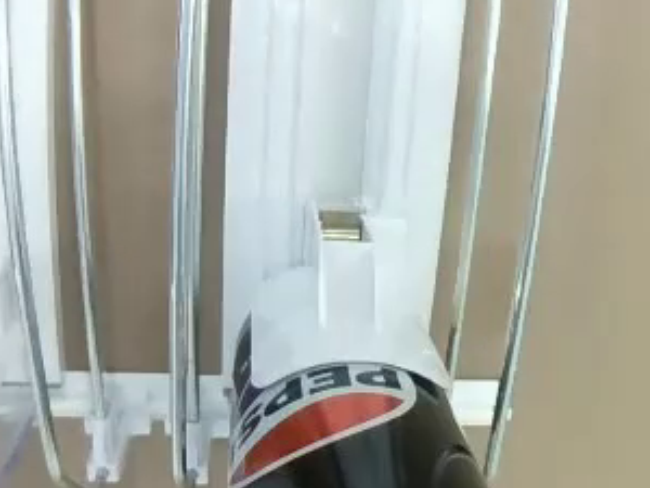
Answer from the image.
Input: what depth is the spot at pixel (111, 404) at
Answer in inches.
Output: ~9.7 inches.
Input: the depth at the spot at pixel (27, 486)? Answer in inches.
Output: ~10.3 inches.
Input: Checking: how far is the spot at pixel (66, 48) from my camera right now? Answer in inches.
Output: ~8.4 inches.
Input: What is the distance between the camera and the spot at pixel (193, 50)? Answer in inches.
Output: ~8.5 inches.
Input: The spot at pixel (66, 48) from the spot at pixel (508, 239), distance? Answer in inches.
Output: ~5.8 inches.
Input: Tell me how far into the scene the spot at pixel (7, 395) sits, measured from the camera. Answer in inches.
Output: ~9.4 inches.
